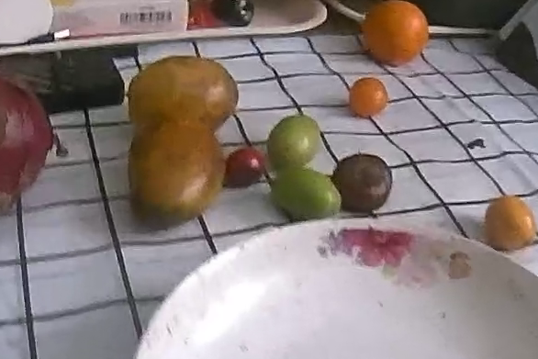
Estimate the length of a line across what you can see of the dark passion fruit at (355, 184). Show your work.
Real size ≈ 3.2 cm
Edges: (334, 184), (392, 184)
Apparent size = 392 − 334 = 58 px
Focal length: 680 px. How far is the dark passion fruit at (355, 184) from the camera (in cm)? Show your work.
Depth = focal length × real size / apparent size = 680 × 3.2 / 58 = 37.5 cm
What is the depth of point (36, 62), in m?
0.450
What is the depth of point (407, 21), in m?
0.483
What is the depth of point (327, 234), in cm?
30.4
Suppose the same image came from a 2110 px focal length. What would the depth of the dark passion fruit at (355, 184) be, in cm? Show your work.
Depth = focal length × real size / apparent size = 2110 × 3.2 / 58 = 116.4 cm
